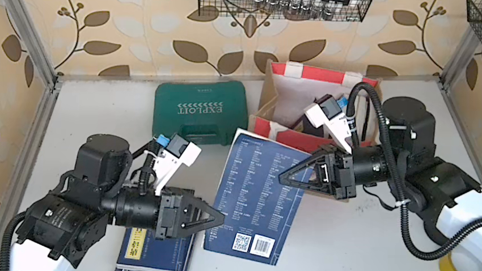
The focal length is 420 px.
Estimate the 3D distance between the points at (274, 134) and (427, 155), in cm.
30.3
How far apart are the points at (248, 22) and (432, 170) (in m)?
0.670
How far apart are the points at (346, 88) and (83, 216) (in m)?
0.640
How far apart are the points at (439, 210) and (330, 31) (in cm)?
70.0
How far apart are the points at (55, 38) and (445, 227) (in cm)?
104.2
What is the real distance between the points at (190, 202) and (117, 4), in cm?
66.9
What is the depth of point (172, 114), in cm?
107.8
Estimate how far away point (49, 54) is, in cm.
120.4
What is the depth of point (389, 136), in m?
0.582
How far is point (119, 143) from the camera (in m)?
0.549
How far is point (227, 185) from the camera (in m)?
0.619
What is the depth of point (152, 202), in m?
0.574
